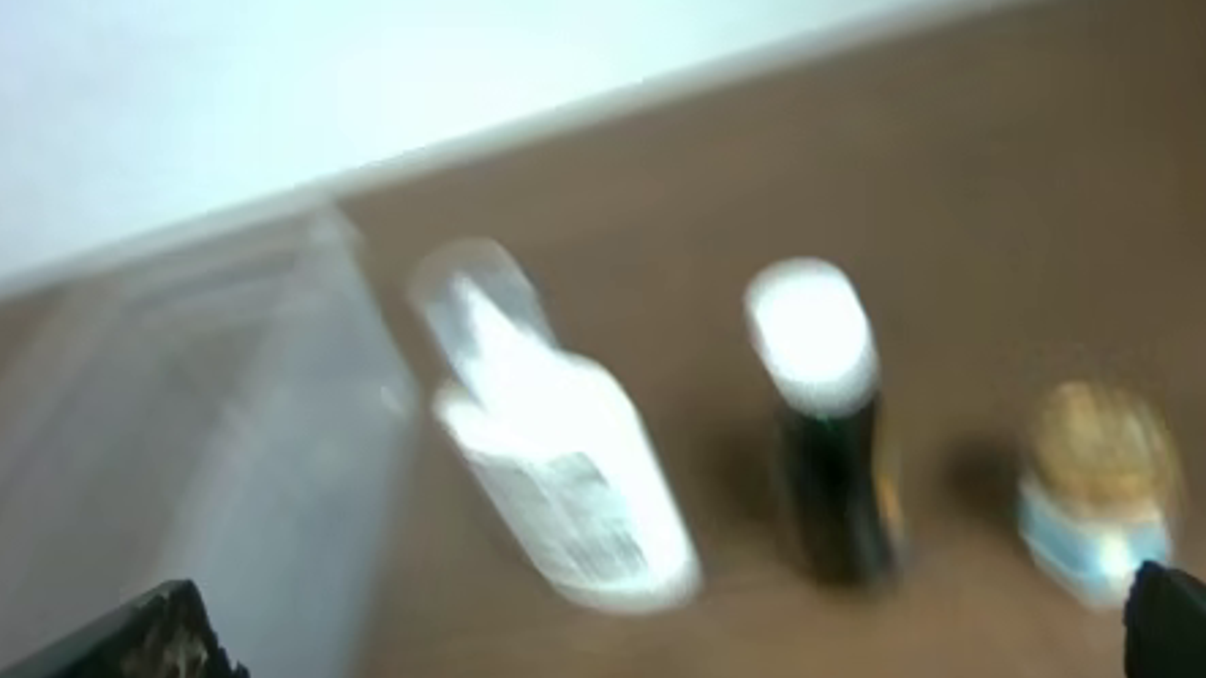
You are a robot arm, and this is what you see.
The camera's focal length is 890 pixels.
Claim one: the white cap at (801, 306) sits left of the white bottle at (537, 415). Claim two: the white cap at (801, 306) sits right of the white bottle at (537, 415). Which claim is true, the second claim or the first claim?
The second claim
Which way would a fan aimed from the white bottle at (537, 415) at the white cap at (801, 306) push the air, right or left as seen by the camera?
Right
